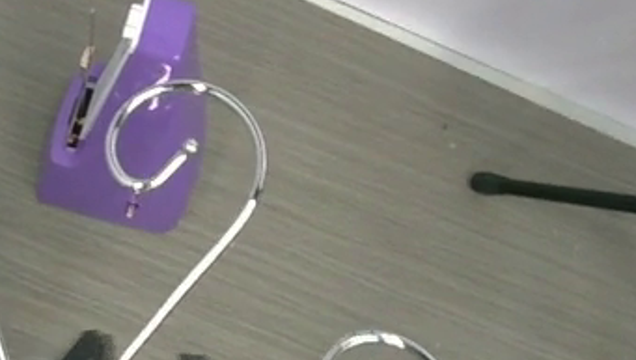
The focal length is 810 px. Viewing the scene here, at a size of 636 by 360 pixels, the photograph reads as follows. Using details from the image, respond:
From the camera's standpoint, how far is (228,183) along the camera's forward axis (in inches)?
24.58

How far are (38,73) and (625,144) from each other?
504 mm

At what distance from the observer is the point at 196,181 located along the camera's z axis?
2.015 feet

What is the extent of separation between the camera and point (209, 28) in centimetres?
66.9

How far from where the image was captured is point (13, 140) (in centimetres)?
57.7

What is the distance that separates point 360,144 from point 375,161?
0.018m

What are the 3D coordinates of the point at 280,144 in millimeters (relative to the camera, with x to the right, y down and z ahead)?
(-32, -27, 652)

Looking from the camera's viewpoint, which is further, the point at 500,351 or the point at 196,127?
the point at 500,351

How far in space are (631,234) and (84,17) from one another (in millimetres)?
486

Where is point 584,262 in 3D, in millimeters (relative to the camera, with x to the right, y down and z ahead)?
(212, 69, 708)

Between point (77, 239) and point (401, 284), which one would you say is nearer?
point (77, 239)

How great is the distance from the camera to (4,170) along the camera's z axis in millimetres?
566

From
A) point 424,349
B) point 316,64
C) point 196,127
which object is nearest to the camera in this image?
point 196,127

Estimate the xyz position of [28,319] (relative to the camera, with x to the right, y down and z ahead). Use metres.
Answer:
(-0.202, 0.097, 0.534)

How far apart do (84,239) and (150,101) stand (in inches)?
6.43

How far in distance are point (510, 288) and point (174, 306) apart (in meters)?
0.273

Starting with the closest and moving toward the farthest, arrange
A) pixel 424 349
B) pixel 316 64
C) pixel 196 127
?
1. pixel 196 127
2. pixel 424 349
3. pixel 316 64

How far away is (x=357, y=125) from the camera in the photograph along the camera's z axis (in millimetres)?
681

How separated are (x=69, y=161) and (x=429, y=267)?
29.7 centimetres

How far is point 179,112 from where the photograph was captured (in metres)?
0.476

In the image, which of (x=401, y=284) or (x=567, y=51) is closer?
(x=401, y=284)

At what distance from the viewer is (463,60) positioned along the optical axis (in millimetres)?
742

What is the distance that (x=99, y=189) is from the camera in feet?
1.777
